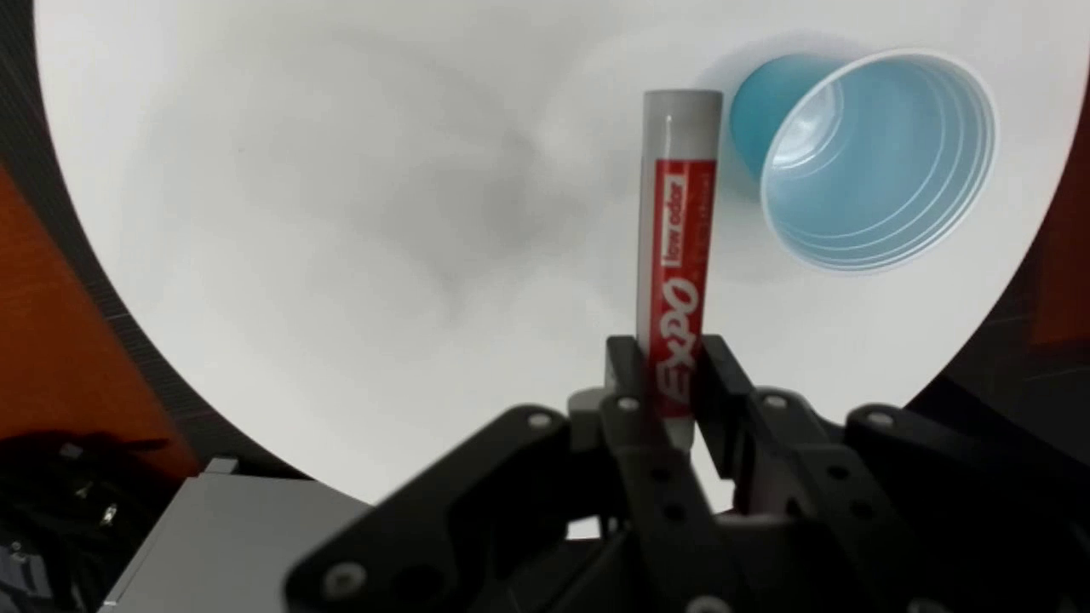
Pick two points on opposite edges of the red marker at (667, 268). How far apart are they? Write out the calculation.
Actual size: about 1.7 cm
Endpoints: (638, 266), (706, 272)
Size in the image = sqrt((706 - 638)^2 + (272 - 266)^2) = 68 px
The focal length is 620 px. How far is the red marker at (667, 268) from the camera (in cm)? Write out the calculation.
Depth = focal length * actual size / size in the image = 620 * 1.7 / 68 = 15.5 cm
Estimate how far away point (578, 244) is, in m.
0.41
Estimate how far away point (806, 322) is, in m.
0.44
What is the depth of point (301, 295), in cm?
42.1
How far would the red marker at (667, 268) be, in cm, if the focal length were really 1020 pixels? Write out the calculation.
Depth = focal length * actual size / size in the image = 1020 * 1.7 / 68 = 25.5 cm
